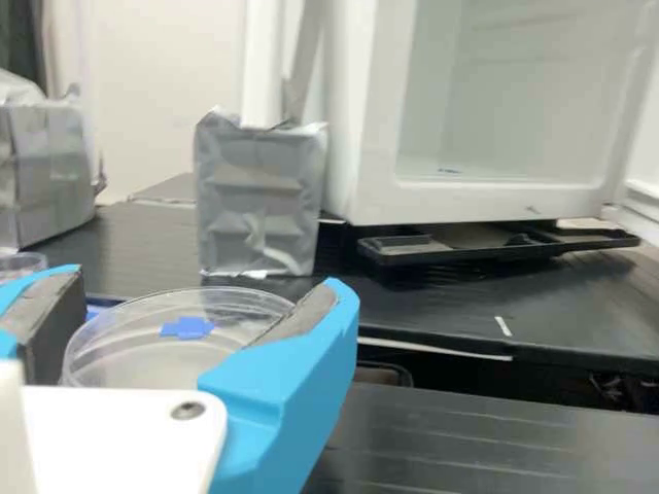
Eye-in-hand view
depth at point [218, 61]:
1.132 m
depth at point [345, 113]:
0.351 m
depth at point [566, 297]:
0.350 m
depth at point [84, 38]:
0.326 m
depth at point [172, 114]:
1.172 m
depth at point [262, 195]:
0.333 m
